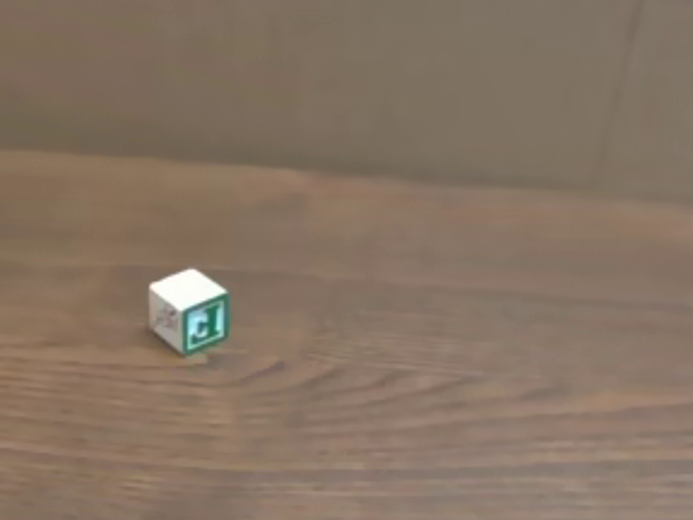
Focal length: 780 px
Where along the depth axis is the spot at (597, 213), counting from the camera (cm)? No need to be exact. Approx. 58 centimetres.
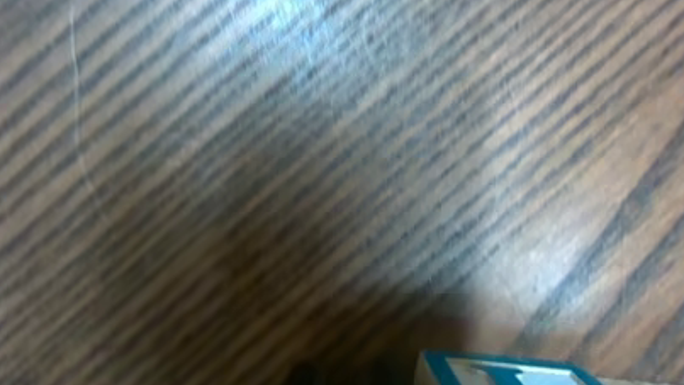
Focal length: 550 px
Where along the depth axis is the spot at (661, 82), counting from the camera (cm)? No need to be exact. Approx. 10 centimetres.
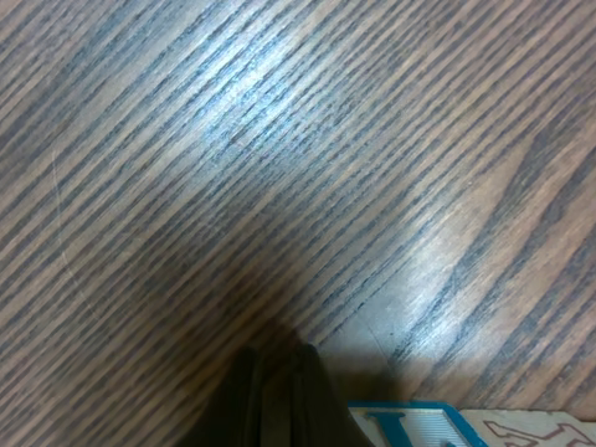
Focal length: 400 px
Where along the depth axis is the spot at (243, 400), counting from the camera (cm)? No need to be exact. Approx. 7 centimetres.
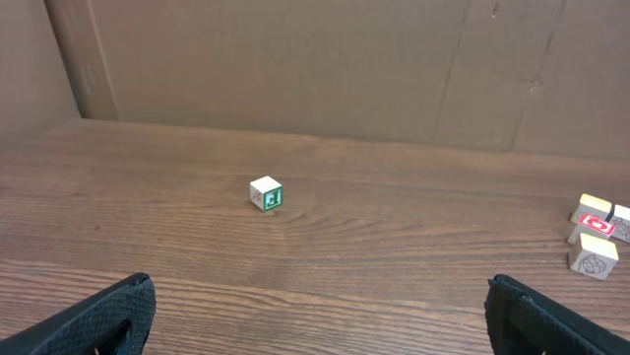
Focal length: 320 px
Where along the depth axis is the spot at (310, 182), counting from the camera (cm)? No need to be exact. Approx. 46 centimetres.
